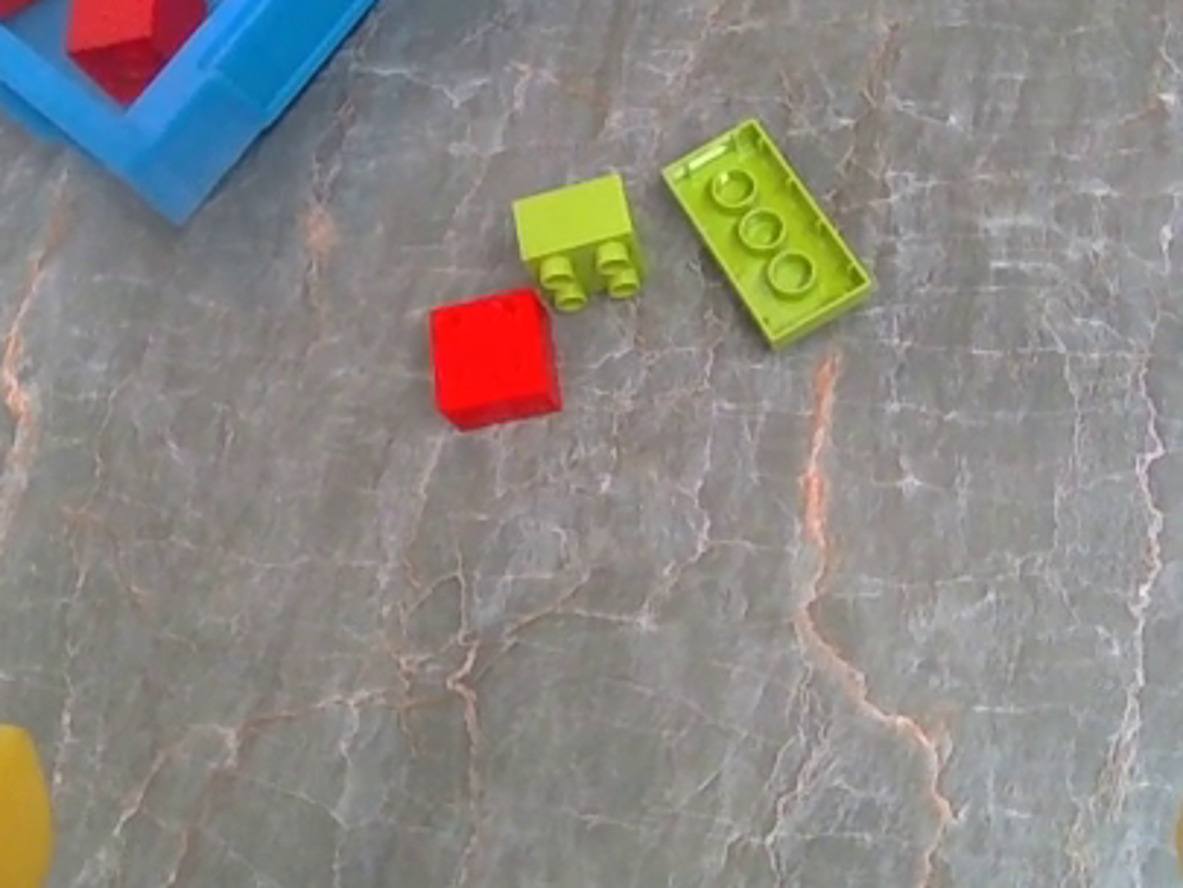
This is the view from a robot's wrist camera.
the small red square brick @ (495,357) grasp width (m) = 0.035
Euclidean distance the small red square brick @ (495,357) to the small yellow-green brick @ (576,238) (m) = 0.040
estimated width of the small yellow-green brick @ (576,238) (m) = 0.030
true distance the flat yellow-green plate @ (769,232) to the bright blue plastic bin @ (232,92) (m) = 0.165
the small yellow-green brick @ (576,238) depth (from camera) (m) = 0.315
